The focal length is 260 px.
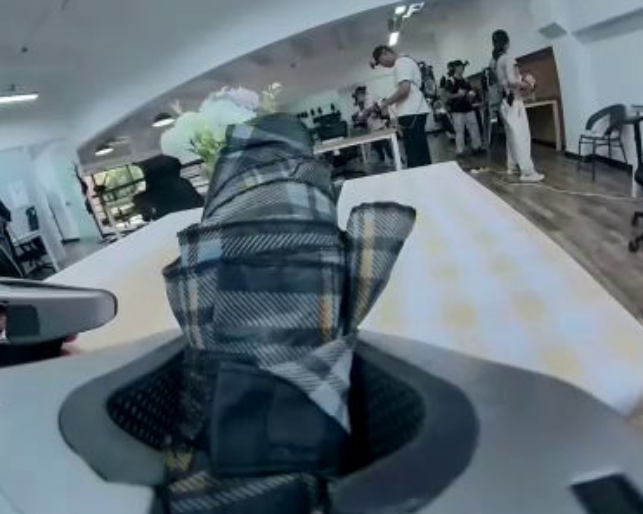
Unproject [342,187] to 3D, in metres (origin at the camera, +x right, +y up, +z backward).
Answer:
(0.073, 0.224, -0.849)

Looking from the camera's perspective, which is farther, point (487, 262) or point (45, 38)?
point (45, 38)

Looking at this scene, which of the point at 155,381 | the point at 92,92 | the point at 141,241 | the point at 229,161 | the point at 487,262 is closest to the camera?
the point at 155,381

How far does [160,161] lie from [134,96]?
337.3 cm

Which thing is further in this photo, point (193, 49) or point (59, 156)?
point (59, 156)

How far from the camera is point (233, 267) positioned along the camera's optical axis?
82 millimetres

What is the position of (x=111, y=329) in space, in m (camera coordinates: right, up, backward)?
(-0.329, -0.137, -0.347)

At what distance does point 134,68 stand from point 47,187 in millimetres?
3438

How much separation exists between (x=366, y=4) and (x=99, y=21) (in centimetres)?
399.7

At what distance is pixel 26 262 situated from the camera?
2.96 metres

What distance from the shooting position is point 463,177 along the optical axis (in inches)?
25.95

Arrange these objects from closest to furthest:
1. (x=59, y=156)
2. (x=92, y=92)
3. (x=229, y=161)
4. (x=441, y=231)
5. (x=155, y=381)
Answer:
1. (x=155, y=381)
2. (x=229, y=161)
3. (x=441, y=231)
4. (x=92, y=92)
5. (x=59, y=156)

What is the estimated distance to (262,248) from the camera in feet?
0.27

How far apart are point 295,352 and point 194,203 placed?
1.73m

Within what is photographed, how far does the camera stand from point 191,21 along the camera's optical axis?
2393mm

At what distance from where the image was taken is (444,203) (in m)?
0.54

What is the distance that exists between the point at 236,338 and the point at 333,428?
0.146 ft

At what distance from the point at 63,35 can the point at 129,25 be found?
116.2 centimetres

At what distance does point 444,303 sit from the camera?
29.7 centimetres

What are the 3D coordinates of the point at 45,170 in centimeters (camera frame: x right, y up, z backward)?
(-569.6, 153.3, -339.3)

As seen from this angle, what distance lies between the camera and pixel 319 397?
0.09 meters

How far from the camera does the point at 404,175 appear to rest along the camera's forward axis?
804 mm

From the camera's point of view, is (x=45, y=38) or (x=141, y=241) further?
(x=45, y=38)
